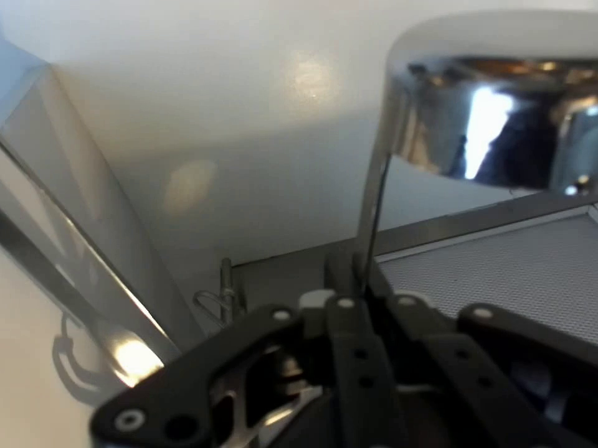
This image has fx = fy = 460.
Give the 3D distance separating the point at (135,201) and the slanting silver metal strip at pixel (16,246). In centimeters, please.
28.1
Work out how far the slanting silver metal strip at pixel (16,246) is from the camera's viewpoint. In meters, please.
0.149
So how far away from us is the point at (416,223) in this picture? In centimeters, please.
48.4
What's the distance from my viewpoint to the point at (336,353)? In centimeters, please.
9.7
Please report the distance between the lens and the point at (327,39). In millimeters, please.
352
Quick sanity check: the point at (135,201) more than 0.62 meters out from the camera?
no
